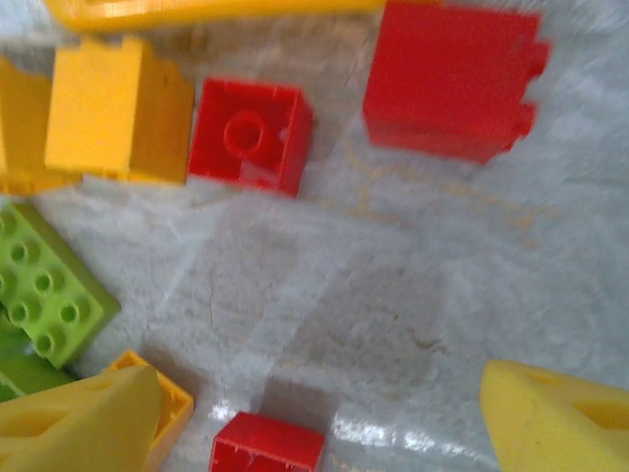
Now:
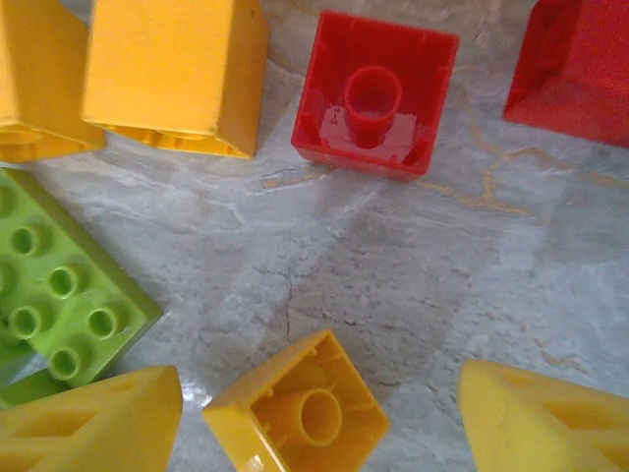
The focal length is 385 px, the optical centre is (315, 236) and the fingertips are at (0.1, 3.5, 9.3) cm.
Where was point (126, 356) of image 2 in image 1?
[95, 343]
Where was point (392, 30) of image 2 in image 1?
[254, 89]
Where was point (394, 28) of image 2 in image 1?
[255, 86]
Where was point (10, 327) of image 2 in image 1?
[9, 317]
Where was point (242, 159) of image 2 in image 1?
[176, 187]
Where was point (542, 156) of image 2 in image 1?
[404, 173]
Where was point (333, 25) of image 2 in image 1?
[212, 88]
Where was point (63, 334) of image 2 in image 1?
[45, 323]
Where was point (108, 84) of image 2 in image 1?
[61, 140]
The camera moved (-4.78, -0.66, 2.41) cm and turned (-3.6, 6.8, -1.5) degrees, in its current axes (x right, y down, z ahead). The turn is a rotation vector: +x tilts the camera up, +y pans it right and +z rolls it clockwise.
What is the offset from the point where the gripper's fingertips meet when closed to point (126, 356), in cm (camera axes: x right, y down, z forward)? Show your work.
In image 1: (95, 343)
Lens distortion: small
Corrected for the turn = (95, 343) rotated by (3.6, -6.8, 1.5) degrees = (31, 318)
Parallax in x = 31 - 126 = -95 px
Pixels from centre = 31 - 315 = -284 px
Depth = (focal length × move right - pixels from centre × move ahead) / parallax = (385 × (-4.78) - (-284) × 2.41) / (-95) = (-1840.3 - (-684.44)) / (-95) = -1155.86 / (-95) = 12.2 cm
Right of the camera = (x - centre x) × depth / focal length = (126 - 315) × 12.2 / 385 = -6.0 cm
Down from the camera = (y - centre y) × depth / focal length = (356 - 236) × 12.2 / 385 = 3.8 cm
Offset = (right, down, depth) - fingertips = (-6.0, 3.8, 12.2) - (0.1, 3.5, 9.3) = (-6.1, 0.3, 2.9) cm
Would the fingertips close on that exact spot? no
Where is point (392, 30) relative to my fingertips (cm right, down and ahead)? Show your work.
In image 1: (254, 89)
Lens distortion: small
Corrected for the turn = (254, 89) rotated by (3.6, -6.8, 1.5) degrees = (208, 54)
Parallax in x = 208 - 392 = -184 px
Pixels from centre = 208 - 315 = -107 px
Depth = (focal length × move right - pixels from centre × move ahead) / parallax = (385 × (-4.78) - (-107) × 2.41) / (-184) = (-1840.3 - (-257.87)) / (-184) = -1582.43 / (-184) = 8.6 cm
Right of the camera = (x - centre x) × depth / focal length = (392 - 315) × 8.6 / 385 = 1.7 cm
Down from the camera = (y - centre y) × depth / focal length = (30 - 236) × 8.6 / 385 = -4.6 cm
Offset = (right, down, depth) - fingertips = (1.7, -4.6, 8.6) - (0.1, 3.5, 9.3) = (1.6, -8.1, -0.7) cm
Would the fingertips close on that exact spot? no
